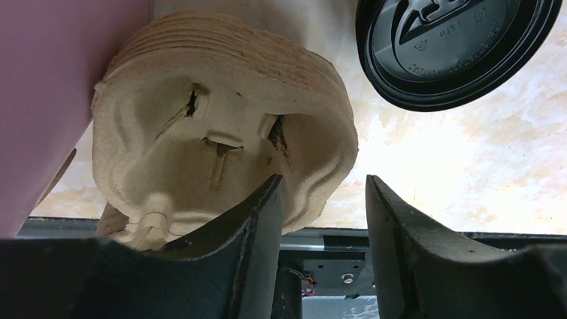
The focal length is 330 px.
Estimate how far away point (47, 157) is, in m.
0.100
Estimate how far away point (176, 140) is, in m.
0.159
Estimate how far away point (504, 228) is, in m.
0.355
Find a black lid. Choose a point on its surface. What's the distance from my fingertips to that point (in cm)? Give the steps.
Where the fingertips would meet: at (324, 181), depth: about 14.9 cm
Black lid: at (457, 15), depth: about 15.8 cm
Forward = object depth - fingertip depth = 15.8 - 14.9 = 0.9 cm
Right of the fingertips: about 6.5 cm
Down from the fingertips: about -8.0 cm
Total distance = sqrt(forward^2 + right^2 + down^2) = sqrt(0.9^2 + 6.5^2 + (-8.0)^2) = 10.3 cm
